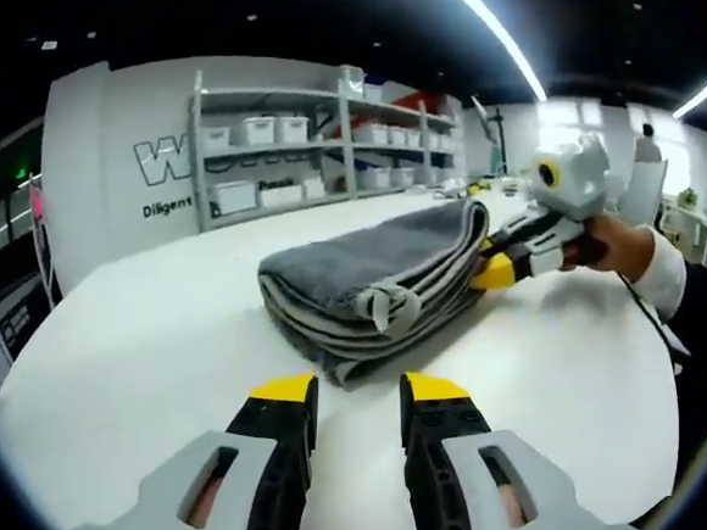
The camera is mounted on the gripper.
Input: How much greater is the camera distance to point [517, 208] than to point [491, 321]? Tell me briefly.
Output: About 56.2 cm further away.
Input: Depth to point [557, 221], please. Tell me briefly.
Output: About 19.6 cm.
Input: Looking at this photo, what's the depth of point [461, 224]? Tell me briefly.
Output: Depth: 21.1 cm.
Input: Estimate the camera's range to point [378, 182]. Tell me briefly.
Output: 311.8 cm or so.
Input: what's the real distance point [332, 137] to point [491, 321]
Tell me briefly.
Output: About 333.1 cm, straight-line.
